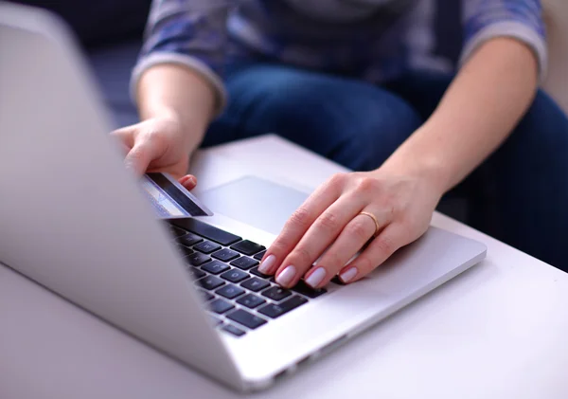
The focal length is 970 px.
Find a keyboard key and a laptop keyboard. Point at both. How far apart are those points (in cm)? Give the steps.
Keyboard key: pixel (207, 231), depth ≈ 81.7 cm
Laptop keyboard: pixel (235, 278), depth ≈ 74.3 cm
Offset in the image plane ≈ 4.3 cm
Depth offset = 81.7 - 74.3 = 7.4 cm
Straight-line distance = √(offset in the image plane² + depth offset²) = √(4.3² + 7.4²) = 8.6 cm
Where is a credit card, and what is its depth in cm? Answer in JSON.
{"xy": [171, 197], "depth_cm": 78.6}
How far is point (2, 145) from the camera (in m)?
0.644
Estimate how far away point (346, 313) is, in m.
0.712
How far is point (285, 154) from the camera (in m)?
1.044
